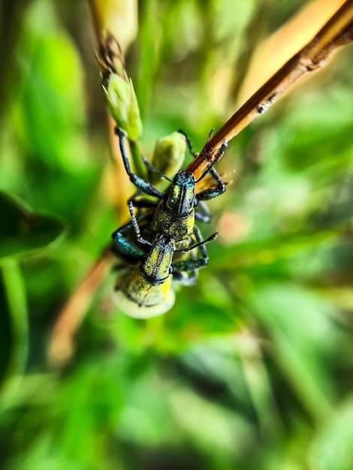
**Question:** Which has the larger depth value, pixel <41, 395> or the pale green bud @ <123, 105>?
**Answer:** pixel <41, 395>

**Question:** Relative to the camera, is pixel <171, 152> nearer than pixel <46, 387>? Return a boolean.
**Answer:** True

**Question:** Tell me how far into the scene the mating beetle pair sits, measured from the camera. (Unit: millimetres) No need to be exact. Just the number.
**Answer:** 58

**Question:** Is pixel <213, 188> more than 32 millimetres from where the picture was taken? Return a boolean.
**Answer:** True

